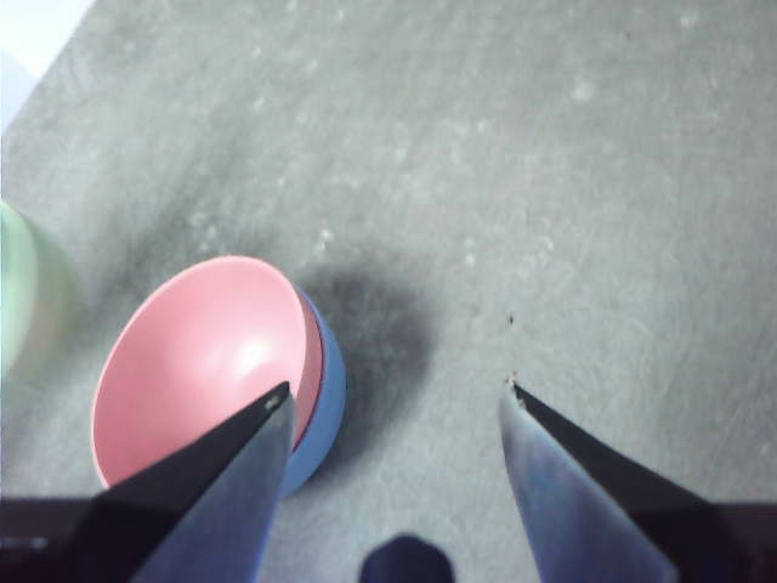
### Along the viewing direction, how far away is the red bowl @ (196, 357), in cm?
36.3 cm

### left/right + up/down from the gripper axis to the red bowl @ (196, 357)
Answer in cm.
left 13.3 cm, then down 10.1 cm

